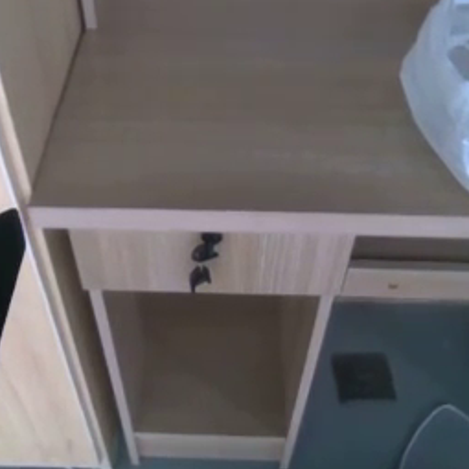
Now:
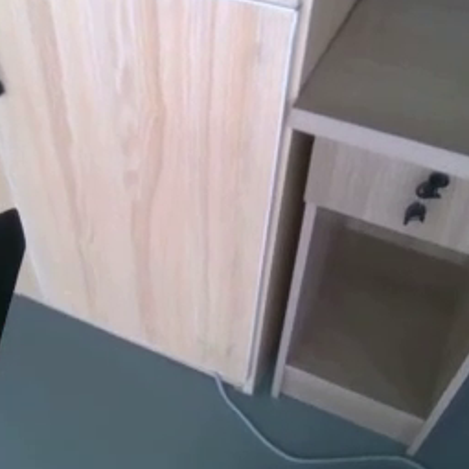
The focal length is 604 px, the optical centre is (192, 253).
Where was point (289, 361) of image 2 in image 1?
[137, 429]
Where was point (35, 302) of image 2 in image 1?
out of view
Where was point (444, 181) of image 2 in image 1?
[217, 238]
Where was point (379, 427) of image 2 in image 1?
[247, 455]
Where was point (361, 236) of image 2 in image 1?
hidden
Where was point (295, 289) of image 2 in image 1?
[113, 367]
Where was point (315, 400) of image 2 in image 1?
[177, 451]
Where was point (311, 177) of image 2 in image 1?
[81, 265]
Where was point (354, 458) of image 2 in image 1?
out of view
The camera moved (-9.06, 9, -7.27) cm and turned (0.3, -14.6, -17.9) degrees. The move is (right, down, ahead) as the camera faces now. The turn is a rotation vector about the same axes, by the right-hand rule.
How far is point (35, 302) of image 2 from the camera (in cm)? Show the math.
Match in image 1: out of view, so can't triangulate
Depth by eye ~ 118.0 cm
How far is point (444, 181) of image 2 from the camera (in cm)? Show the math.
Match in image 1: (217, 238)
Lens distortion: small
Corrected for the turn = (217, 238) rotated by (-0.3, 14.6, 17.9) degrees = (377, 274)
Shift in y = 274 - 181 = 93 px
Pixels from centre = 274 - 253 = 21 px
Depth = (focal length * move down - pixels from centre * move ahead) / shift = (604 * 9 - 21 * (-7.27)) / 93 = (5436 - (-152.67)) / 93 = 5588.67 / 93 = 60.1 cm
